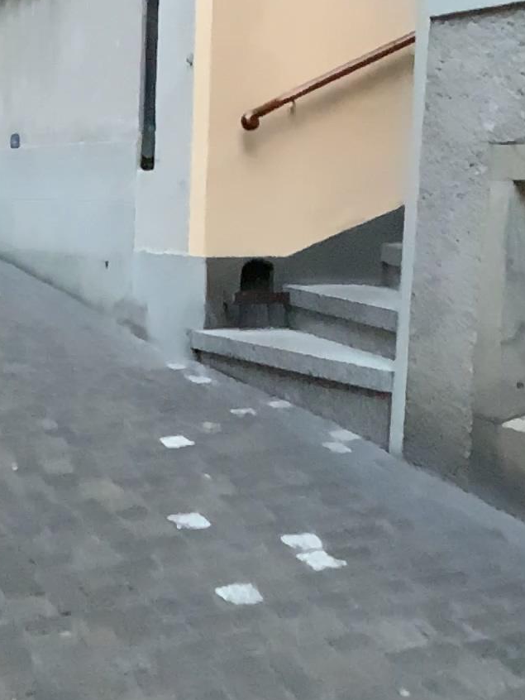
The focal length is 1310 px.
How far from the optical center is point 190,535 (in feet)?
11.4

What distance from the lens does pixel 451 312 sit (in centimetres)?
397

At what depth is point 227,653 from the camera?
9.31 ft

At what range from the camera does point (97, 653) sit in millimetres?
2785

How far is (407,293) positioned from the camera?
4207mm

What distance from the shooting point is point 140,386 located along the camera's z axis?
4.74 m

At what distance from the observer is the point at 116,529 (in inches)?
136

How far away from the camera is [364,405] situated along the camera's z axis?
4.66 meters

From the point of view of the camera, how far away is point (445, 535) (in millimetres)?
3605
